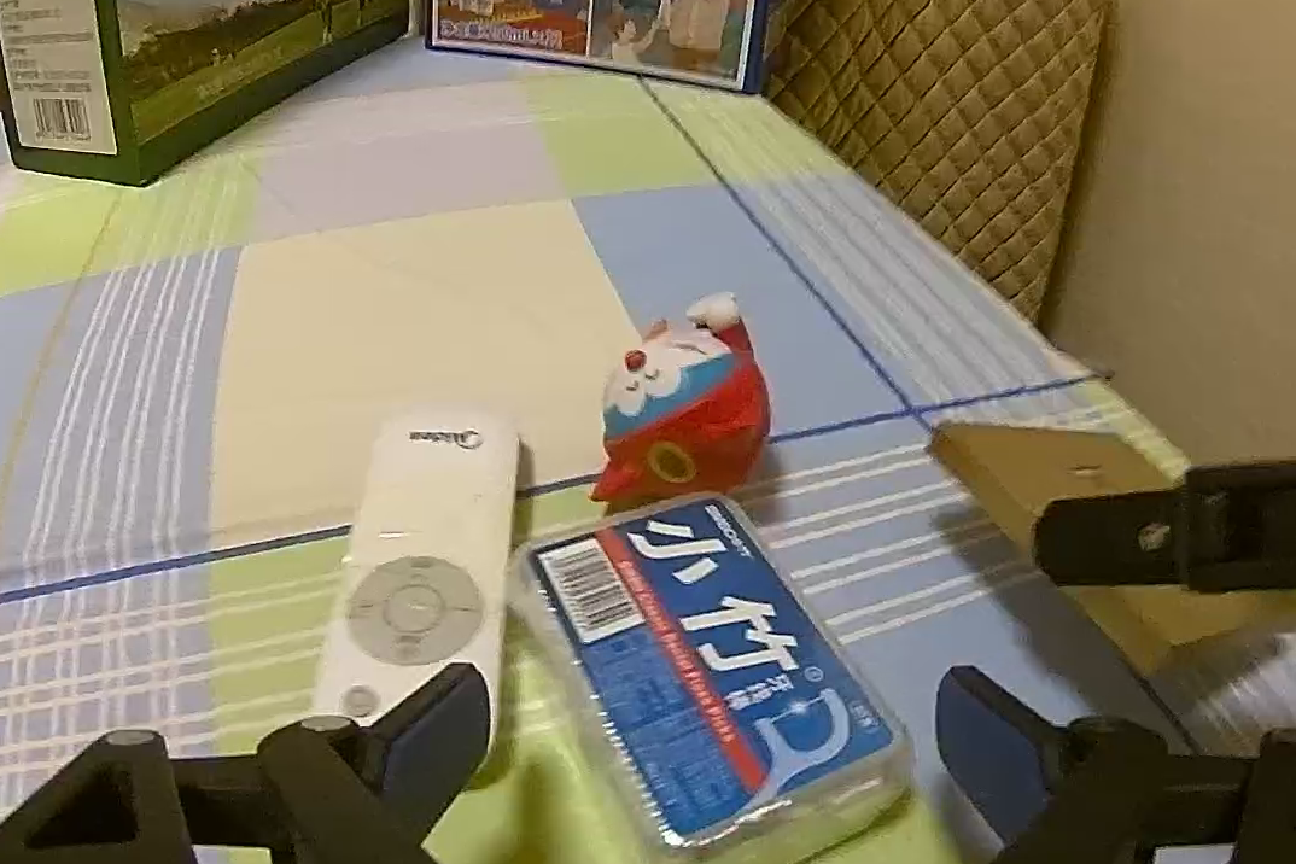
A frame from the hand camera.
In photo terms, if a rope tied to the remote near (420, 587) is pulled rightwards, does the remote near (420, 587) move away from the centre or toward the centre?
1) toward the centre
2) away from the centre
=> 1
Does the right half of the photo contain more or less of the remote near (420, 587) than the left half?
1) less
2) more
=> 1
